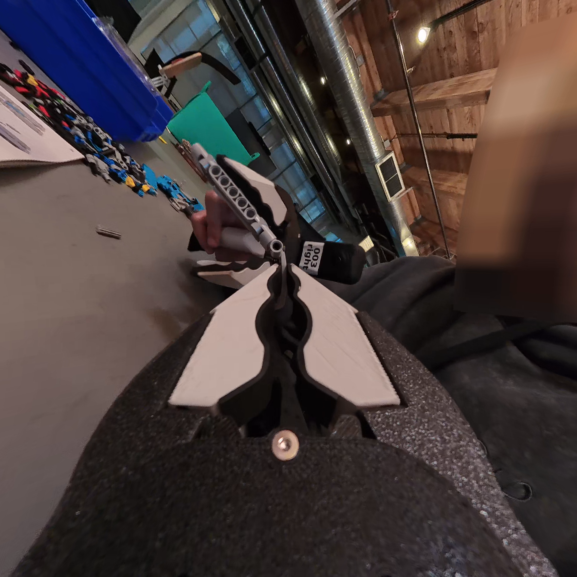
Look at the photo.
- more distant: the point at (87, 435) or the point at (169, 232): point at (169, 232)
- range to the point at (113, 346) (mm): 157
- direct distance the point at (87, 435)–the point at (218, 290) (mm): 269
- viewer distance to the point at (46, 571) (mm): 39
